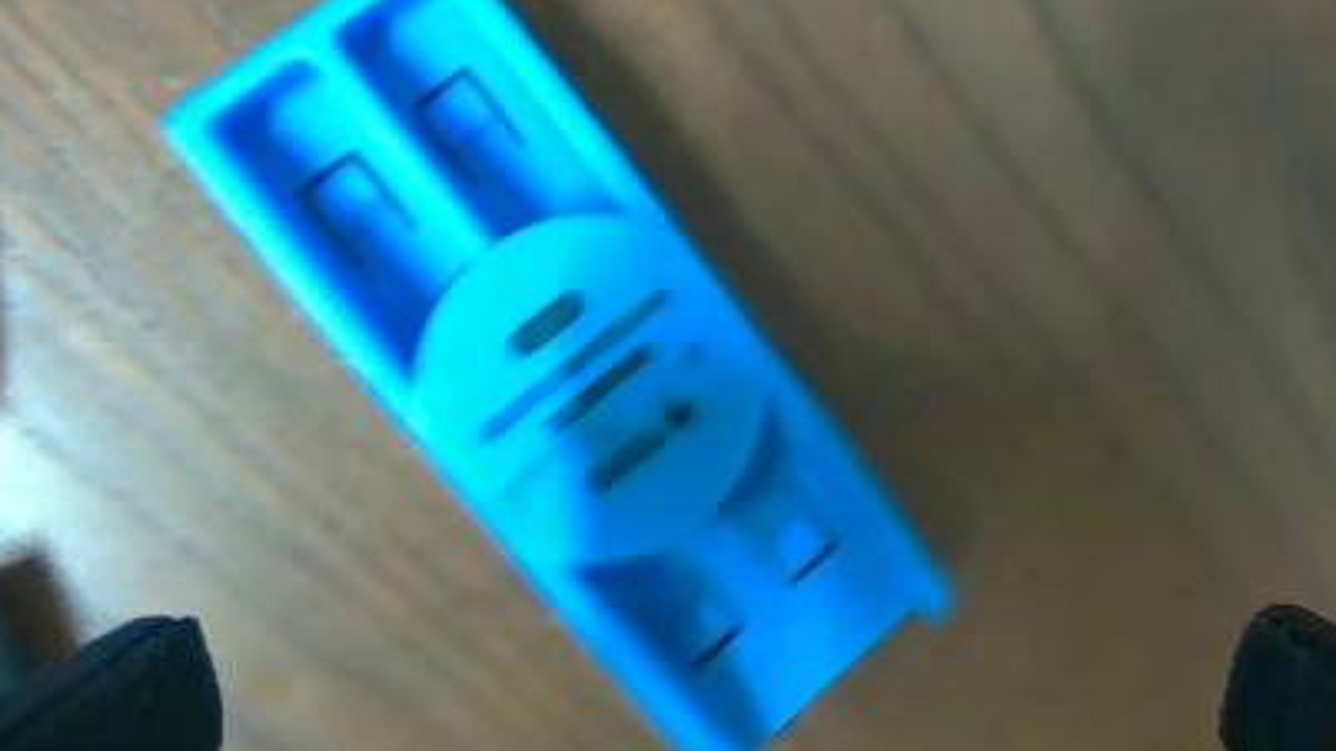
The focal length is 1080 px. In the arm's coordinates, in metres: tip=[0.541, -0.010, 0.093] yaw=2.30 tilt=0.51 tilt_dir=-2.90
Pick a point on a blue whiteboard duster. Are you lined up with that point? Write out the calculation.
Blue whiteboard duster: pixel (410, 167)
Where the gripper would land: (586, 533)
Gap right in the image ≈ -0.027 m
Gap up in the image ≈ 0.055 m
Image right, in the arm's axes = (cos(yaw), sin(yaw)) = (cos(2.30), sin(2.30)) = (-0.666, 0.746)
Image up, in the arm's axes = (-sin(yaw), cos(yaw)) = (-0.746, -0.666)
Move = gap right × image right + gap up × image up = -0.027 × (-0.666, 0.746) + 0.055 × (-0.746, -0.666) = (-0.023, -0.057) m
Target = tip + move = (0.541, -0.010) + (-0.023, -0.057) = (0.518, -0.067) m
Length of the move = √((-0.023)² + (-0.057)²) = 0.061 m
Lined up (within 0.02 m)? 0.061 ≥ 0.02, so no
